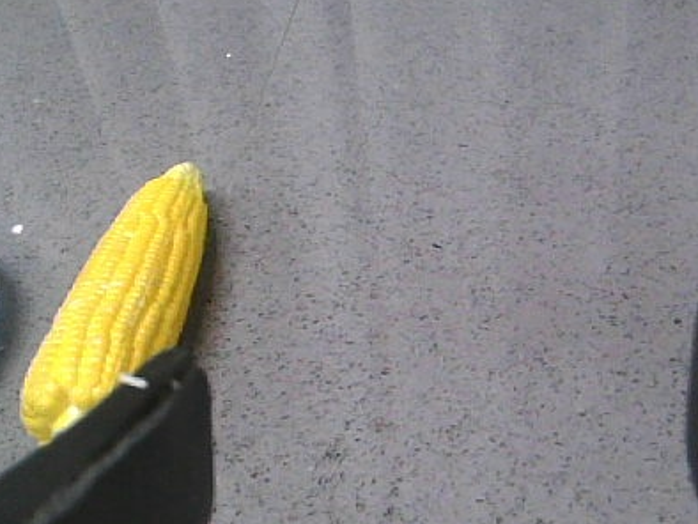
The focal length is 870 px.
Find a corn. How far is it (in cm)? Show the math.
Position in the image: (121, 312)
Edges: (77, 281), (178, 338)
Span in pixels = √((178 - 77)² + (338 - 281)²) = 116 px
Real span ≈ 4.9 cm
Distance from the camera = focal length · real span / span in pixels = 870 · 4.9 / 116 = 36.8 cm
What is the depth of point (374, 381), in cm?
38.4
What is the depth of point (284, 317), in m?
0.42
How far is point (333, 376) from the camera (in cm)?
38.7
